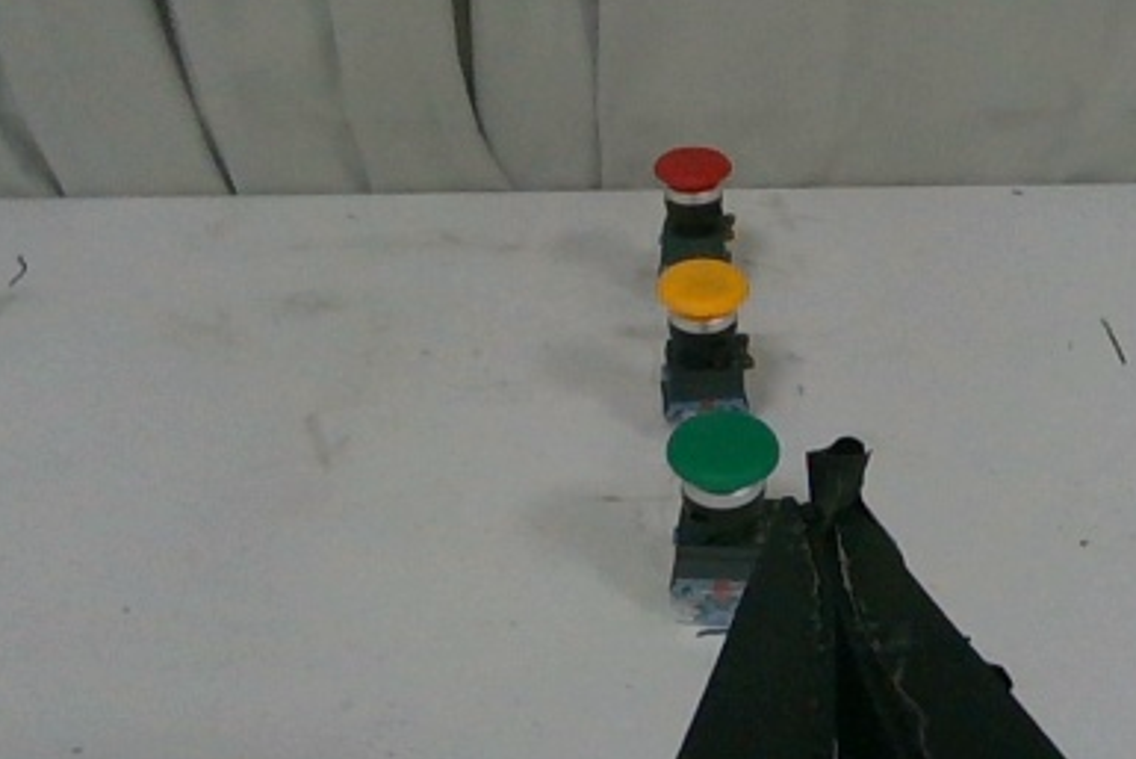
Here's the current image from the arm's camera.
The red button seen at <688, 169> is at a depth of 23 in.
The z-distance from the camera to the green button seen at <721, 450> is 16 in.
